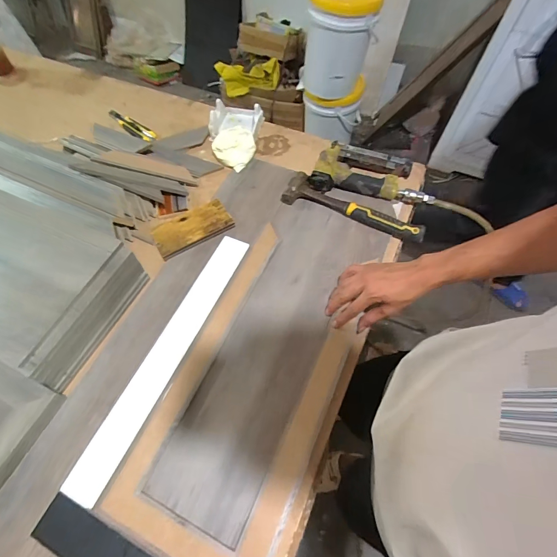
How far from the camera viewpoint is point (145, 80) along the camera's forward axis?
2326 millimetres

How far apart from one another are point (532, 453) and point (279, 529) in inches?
13.32

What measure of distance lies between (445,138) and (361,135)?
20.43 inches

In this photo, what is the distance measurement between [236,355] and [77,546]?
30.5 cm

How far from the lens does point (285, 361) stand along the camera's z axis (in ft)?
1.741

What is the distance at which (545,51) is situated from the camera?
2.444ft

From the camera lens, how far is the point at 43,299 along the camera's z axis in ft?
1.583

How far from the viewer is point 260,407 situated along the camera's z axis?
0.497 meters

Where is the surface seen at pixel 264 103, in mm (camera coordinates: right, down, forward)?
(-79, -962, 1832)

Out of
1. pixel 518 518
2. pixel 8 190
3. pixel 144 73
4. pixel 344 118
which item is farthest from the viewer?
pixel 144 73

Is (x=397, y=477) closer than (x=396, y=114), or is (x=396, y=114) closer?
(x=397, y=477)

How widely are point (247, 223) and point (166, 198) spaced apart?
18.1 centimetres

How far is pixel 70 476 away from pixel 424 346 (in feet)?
1.653

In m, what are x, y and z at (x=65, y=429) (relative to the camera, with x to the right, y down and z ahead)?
(-0.318, 0.224, 0.483)

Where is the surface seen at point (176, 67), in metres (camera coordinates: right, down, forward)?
(-0.676, -1.393, 2.173)

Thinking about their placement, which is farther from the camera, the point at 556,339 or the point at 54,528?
the point at 54,528

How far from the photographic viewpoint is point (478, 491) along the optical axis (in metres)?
0.236

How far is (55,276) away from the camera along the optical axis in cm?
50.3

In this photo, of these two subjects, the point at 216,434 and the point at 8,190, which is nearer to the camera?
the point at 216,434

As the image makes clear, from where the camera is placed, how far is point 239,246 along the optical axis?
0.624 meters

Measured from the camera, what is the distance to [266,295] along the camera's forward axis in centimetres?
57.9

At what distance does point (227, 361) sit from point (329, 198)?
37.3 centimetres

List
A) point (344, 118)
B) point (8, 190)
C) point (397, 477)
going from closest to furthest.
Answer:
1. point (397, 477)
2. point (8, 190)
3. point (344, 118)
